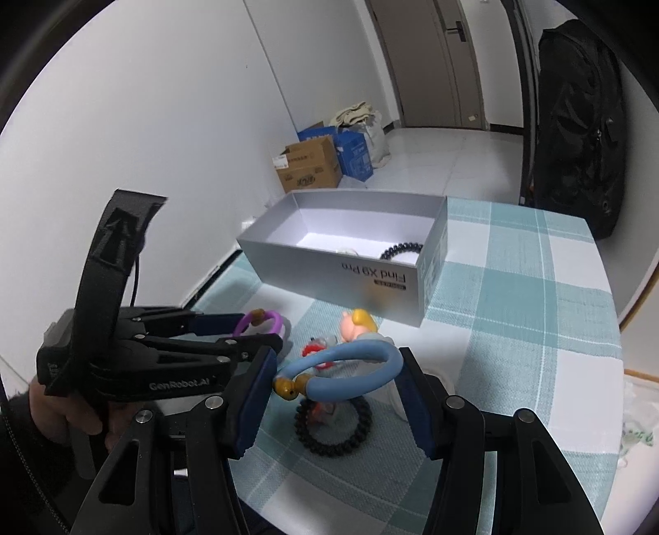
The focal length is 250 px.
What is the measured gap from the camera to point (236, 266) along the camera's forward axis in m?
0.314

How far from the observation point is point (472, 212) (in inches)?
10.42

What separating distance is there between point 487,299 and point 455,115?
2405 millimetres

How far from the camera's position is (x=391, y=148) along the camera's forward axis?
1.685 metres

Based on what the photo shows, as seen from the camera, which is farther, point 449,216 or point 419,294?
point 449,216

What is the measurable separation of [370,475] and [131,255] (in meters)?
0.174

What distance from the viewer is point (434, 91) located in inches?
65.25

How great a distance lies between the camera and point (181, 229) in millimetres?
842

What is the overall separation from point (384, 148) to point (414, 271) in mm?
1605

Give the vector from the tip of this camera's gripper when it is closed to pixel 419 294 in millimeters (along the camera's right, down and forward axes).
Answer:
(53, -31, 30)

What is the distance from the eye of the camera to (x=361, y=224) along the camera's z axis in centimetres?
26.7

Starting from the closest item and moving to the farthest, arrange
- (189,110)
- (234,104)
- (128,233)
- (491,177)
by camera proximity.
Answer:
(128,233) < (189,110) < (234,104) < (491,177)

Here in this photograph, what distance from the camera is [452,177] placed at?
3.861 ft

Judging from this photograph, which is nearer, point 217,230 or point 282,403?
point 282,403

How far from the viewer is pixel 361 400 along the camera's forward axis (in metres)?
0.153

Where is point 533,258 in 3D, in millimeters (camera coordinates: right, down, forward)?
(191, -27, 190)

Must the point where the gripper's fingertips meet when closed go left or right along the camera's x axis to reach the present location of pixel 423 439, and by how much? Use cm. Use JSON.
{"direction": "right", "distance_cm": 2.6}

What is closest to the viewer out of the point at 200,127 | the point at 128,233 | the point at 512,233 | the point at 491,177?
the point at 128,233

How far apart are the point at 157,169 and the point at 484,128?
7.961 ft

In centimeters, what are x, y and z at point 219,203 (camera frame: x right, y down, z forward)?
(-49.1, -34.6, 95.4)

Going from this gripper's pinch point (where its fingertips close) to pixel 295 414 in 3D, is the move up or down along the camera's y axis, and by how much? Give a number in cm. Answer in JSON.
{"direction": "down", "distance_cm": 5.4}

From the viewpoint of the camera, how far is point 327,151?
3.316ft

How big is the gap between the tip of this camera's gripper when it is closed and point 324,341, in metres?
0.060

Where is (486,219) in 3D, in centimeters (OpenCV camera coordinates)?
(17.4, -7.7, 25.0)

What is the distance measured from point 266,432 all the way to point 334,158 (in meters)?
1.157

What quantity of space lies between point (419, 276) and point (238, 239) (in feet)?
0.572

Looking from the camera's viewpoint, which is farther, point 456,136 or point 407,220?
point 456,136
